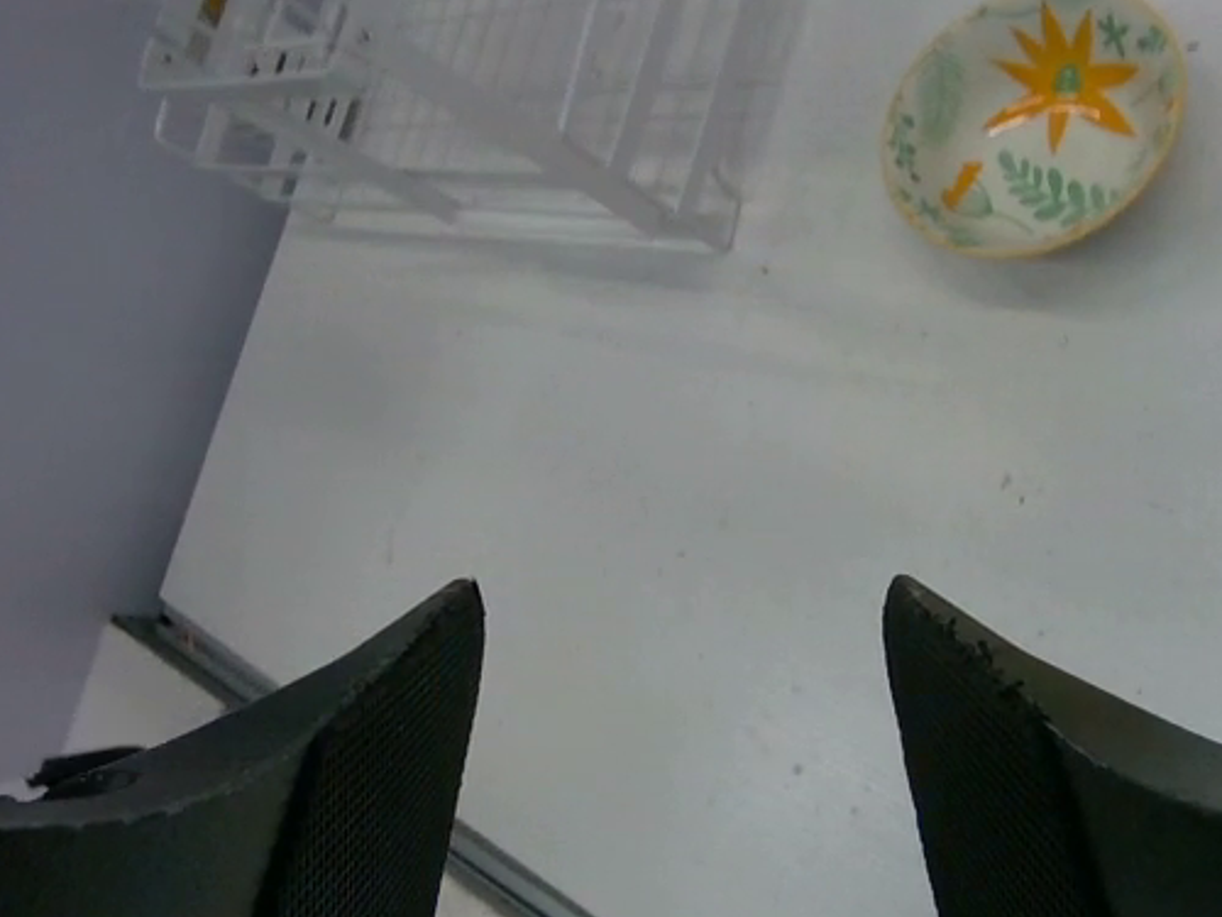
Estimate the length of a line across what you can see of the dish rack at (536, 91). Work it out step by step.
Real size ≈ 31.5 cm
Edge pixels: (154, 28), (786, 51)
Size in the image = √((786 - 154)² + (51 - 28)²) = 632 px
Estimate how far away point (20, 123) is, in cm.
66.7
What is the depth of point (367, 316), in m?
0.70
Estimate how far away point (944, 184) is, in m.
0.43
